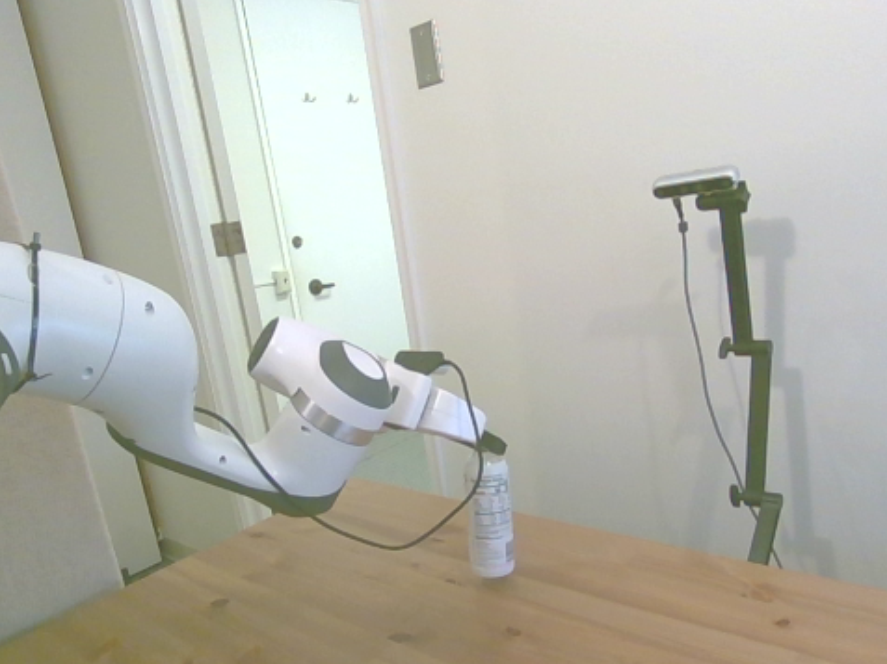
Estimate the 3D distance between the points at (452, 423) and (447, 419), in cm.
0.8
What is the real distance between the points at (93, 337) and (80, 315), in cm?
1.7
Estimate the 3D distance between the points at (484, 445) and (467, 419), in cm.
11.6
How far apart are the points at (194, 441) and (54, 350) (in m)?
0.161
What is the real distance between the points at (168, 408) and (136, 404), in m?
0.027
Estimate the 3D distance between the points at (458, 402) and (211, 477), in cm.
28.2
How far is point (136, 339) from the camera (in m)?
0.542
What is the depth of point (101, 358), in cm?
52.4
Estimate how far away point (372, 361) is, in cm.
77.0
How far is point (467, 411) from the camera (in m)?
0.833
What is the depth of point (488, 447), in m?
0.945
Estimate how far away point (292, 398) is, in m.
0.739
